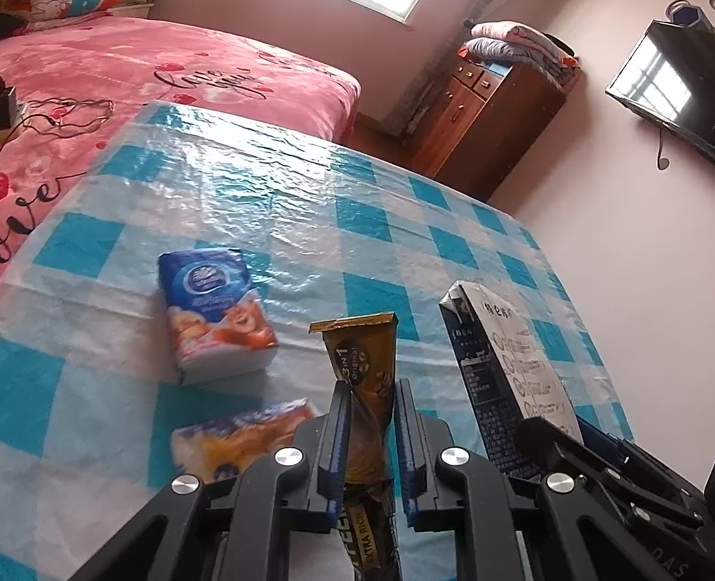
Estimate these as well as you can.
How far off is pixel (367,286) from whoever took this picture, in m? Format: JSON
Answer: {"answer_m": 0.267}
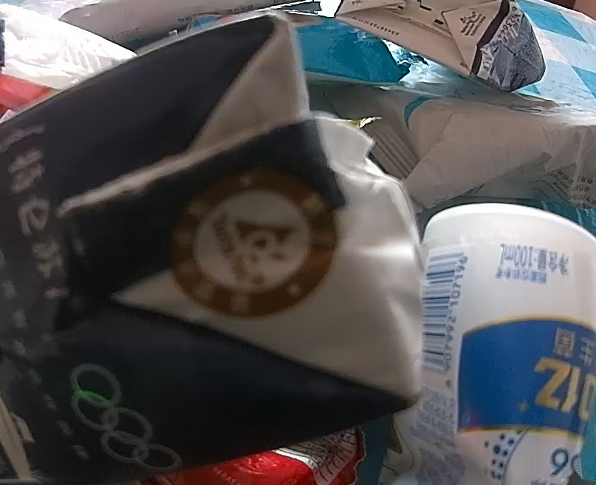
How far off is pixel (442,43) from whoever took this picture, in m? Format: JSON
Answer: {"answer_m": 0.131}
